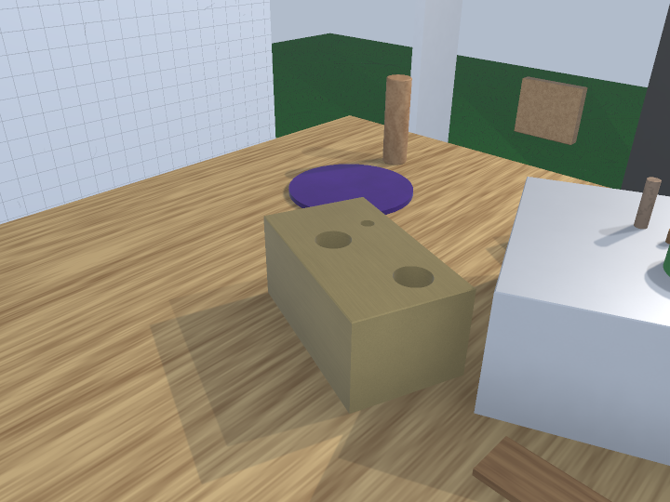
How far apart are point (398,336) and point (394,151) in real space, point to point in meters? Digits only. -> 0.295
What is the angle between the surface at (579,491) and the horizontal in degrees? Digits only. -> 0
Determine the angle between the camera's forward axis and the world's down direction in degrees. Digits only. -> 60
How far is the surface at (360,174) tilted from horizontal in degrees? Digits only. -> 0
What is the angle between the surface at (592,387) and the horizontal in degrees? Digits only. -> 90
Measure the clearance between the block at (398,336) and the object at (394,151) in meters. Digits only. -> 0.182
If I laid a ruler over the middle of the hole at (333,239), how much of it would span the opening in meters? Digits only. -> 0.019
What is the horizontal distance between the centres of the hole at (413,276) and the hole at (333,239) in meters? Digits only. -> 0.050
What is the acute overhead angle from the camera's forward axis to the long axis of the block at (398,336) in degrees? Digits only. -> 25
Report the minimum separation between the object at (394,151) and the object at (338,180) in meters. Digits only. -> 0.019
